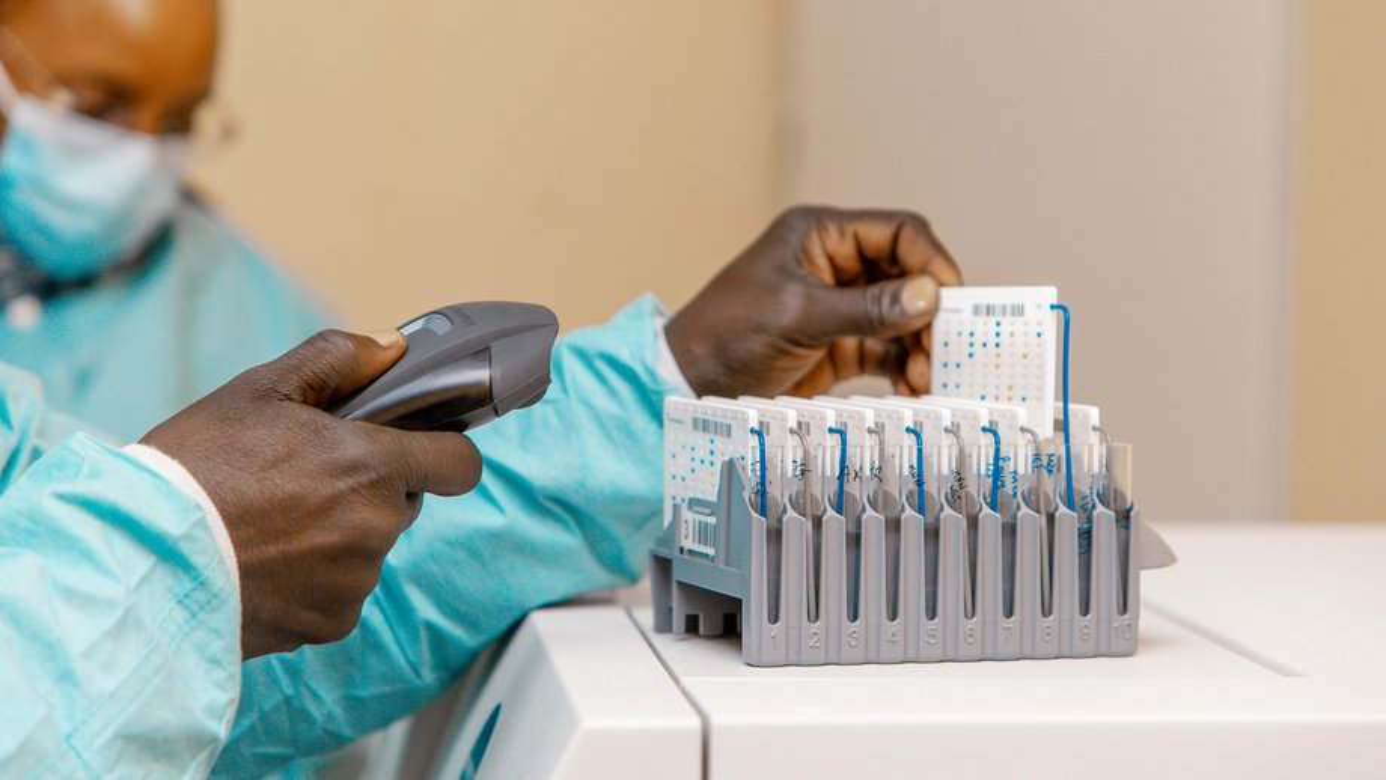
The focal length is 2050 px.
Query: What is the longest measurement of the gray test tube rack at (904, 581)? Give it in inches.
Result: 8.7 in
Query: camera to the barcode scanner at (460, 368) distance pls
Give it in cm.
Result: 86.5 cm
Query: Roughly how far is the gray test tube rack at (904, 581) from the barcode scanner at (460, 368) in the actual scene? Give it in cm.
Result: 20.9 cm
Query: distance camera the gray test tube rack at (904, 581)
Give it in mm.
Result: 866 mm
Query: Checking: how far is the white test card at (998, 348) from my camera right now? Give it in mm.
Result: 956 mm
